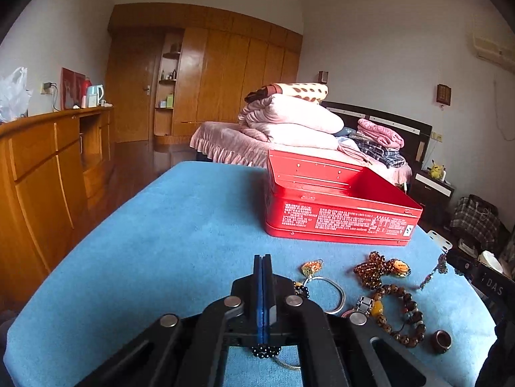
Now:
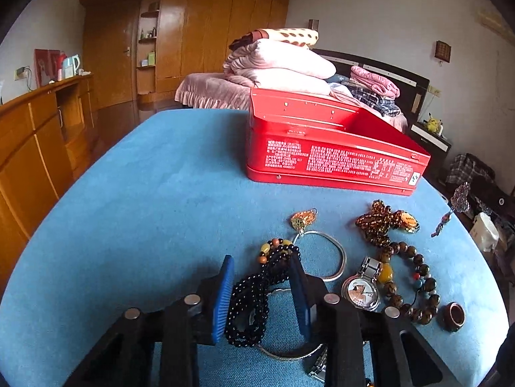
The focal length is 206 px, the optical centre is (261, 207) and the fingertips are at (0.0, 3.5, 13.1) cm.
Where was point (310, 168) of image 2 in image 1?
[318, 226]
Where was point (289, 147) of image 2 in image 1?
[302, 209]
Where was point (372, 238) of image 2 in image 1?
[367, 282]
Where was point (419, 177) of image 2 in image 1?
[413, 228]
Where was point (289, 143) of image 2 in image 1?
[302, 206]
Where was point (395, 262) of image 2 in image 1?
[387, 300]
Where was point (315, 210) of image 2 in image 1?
[321, 260]
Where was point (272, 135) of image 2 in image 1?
[288, 199]
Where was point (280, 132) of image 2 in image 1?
[295, 197]
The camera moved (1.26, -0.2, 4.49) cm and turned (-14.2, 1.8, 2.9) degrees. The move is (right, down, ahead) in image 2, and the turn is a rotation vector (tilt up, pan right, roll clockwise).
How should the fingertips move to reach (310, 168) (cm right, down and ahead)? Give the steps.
Same point in image 1: (318, 226)
Lens distortion: small
Corrected for the turn = (318, 226) rotated by (14.2, -1.8, -2.9) degrees = (311, 172)
Parallax in y = 172 − 168 = 4 px, too small to triangulate
Depth by eye ≈ 21.0 cm
Right of the camera ≈ 5.2 cm
Down from the camera ≈ -4.1 cm
From the fingertips = (right, down, depth) − fingertips = (5.2, -4.1, 21.0) − (0.0, 3.5, 13.1) = (5.2, -7.6, 7.9) cm
Between the fingers? no
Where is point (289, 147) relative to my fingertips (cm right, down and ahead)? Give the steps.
Same point in image 1: (302, 209)
Lens distortion: small
Corrected for the turn = (302, 209) rotated by (14.2, -1.8, -2.9) degrees = (295, 155)
Parallax in y = 155 − 147 = 8 px, too small to triangulate
Depth by eye ≈ 19.3 cm
Right of the camera ≈ 2.7 cm
Down from the camera ≈ -5.9 cm
From the fingertips = (right, down, depth) − fingertips = (2.7, -5.9, 19.3) − (0.0, 3.5, 13.1) = (2.7, -9.4, 6.2) cm
Between the fingers? no
